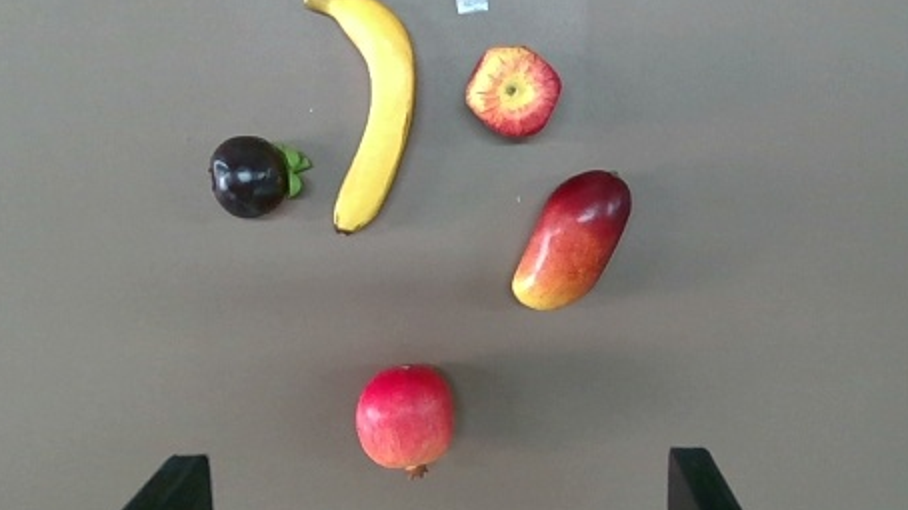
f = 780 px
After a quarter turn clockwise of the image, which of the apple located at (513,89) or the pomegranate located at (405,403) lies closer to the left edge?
the pomegranate

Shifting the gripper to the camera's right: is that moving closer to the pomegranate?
no

